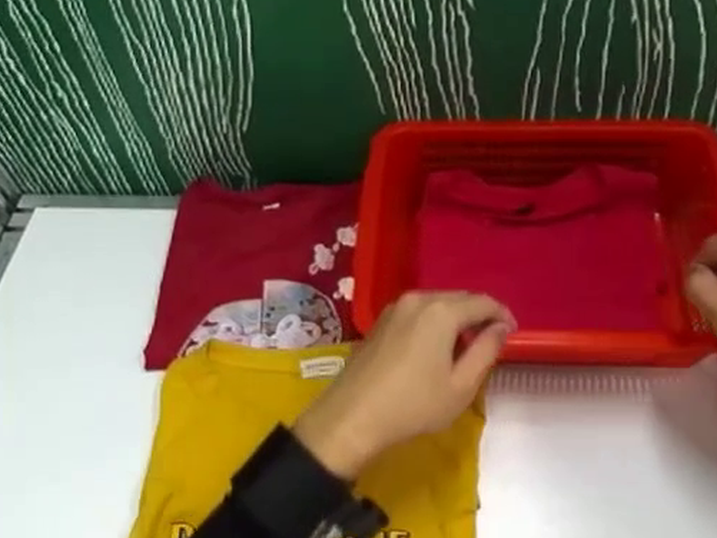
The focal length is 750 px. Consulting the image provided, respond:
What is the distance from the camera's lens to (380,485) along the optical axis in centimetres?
63.2

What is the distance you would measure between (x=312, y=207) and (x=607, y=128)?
1.063 ft

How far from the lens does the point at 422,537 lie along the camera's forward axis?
613 mm

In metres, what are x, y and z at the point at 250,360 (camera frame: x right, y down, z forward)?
(-0.102, 0.087, 0.725)

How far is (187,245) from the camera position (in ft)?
2.741

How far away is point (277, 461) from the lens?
0.492 meters

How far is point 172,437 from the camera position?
684mm

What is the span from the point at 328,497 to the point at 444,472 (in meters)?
0.175

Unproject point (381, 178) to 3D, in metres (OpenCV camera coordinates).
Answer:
(0.023, -0.088, 0.736)

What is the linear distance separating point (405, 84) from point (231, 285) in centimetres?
27.2

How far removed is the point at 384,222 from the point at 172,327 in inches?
9.46

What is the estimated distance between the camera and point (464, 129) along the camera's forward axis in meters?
0.769

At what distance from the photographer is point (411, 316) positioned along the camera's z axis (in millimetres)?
519

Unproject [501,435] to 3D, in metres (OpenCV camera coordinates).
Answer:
(0.129, 0.150, 0.675)

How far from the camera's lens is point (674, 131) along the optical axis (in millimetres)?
735

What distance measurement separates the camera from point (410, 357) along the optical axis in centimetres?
50.6
